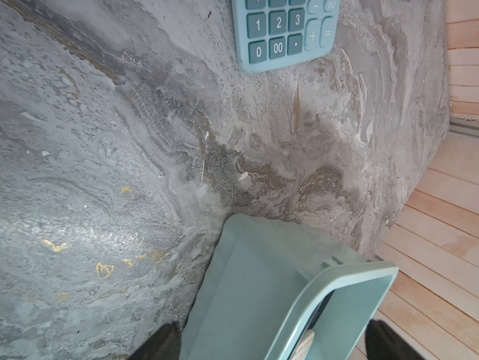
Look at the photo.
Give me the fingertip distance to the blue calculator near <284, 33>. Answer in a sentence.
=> The gap from the gripper tips to the blue calculator near <284, 33> is around 0.215 m.
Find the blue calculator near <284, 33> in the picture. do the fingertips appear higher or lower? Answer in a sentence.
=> In the picture, the fingertips appear lower than the blue calculator near <284, 33>.
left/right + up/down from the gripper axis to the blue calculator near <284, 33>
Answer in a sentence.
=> Aligning the claw with the blue calculator near <284, 33> in the gripper's own frame takes 0.010 m to the right and 0.124 m up.
